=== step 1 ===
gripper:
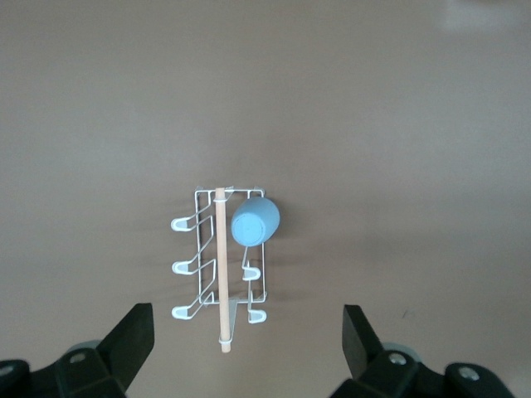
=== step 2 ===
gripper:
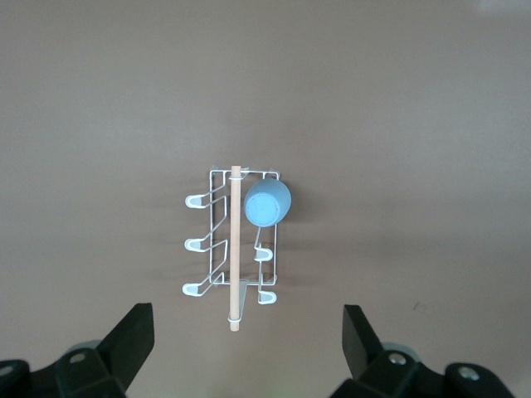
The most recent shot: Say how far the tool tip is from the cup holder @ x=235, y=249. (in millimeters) 308 millimeters
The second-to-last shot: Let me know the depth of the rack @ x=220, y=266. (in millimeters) 472 millimeters
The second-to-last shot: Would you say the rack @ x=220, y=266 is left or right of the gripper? Left
